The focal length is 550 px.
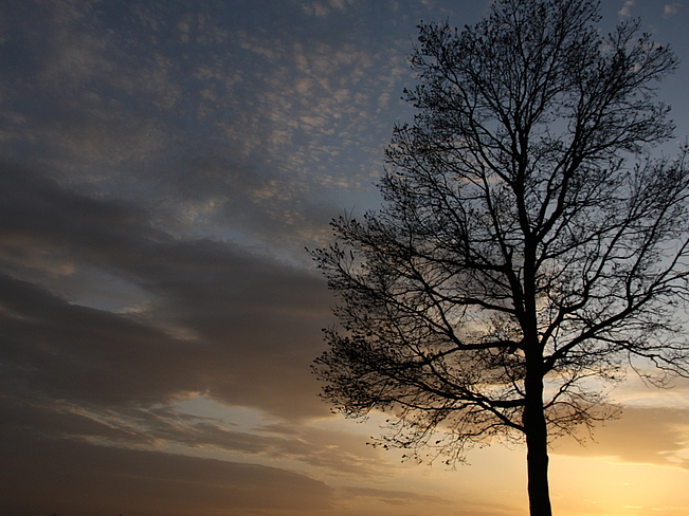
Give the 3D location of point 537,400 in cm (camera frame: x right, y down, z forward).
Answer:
(451, 333, 1277)

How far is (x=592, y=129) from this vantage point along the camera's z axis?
13920mm

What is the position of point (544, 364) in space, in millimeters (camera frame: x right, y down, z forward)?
(4732, 2517, 12920)

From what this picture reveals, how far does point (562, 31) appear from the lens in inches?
571

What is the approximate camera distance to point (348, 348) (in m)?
12.9

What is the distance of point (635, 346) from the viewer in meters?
12.9

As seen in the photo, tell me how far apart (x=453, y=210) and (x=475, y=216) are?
0.58 metres

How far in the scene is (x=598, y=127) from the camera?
13.9m

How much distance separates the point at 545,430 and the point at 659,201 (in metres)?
6.17

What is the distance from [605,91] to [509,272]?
5304 millimetres

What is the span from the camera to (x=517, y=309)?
44.0 ft

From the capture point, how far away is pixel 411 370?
42.2 feet

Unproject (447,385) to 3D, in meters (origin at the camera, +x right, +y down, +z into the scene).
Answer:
(2.44, 3.03, 12.95)

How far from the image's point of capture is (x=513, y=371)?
42.3 feet

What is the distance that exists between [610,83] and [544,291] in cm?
568

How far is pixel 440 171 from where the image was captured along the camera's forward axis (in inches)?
565

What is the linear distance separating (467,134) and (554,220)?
3.20 meters
